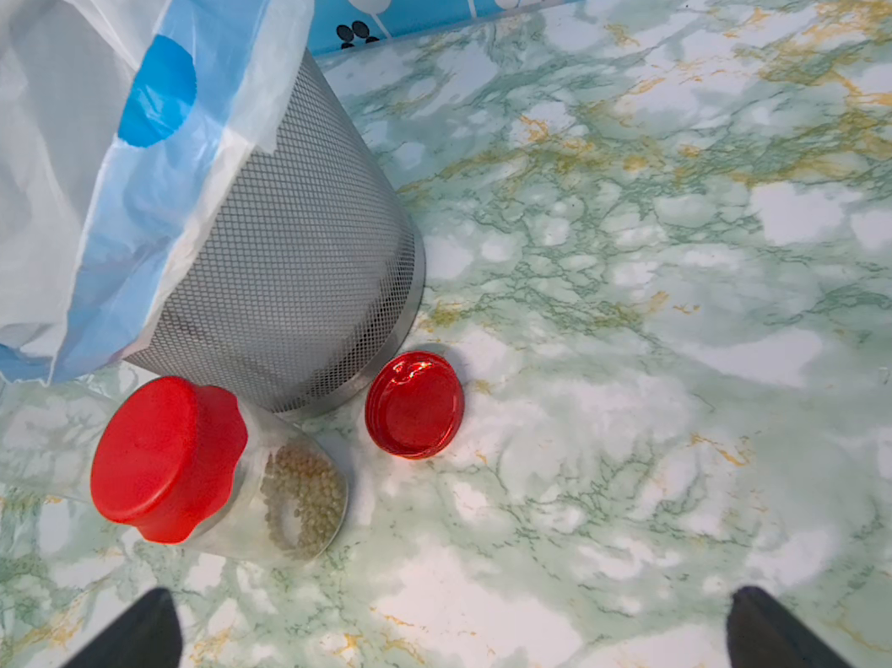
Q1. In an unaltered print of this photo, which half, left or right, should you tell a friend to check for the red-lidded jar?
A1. left

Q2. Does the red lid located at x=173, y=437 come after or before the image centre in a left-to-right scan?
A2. before

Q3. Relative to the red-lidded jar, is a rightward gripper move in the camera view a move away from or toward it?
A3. away from

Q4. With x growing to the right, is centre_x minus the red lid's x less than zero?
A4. no

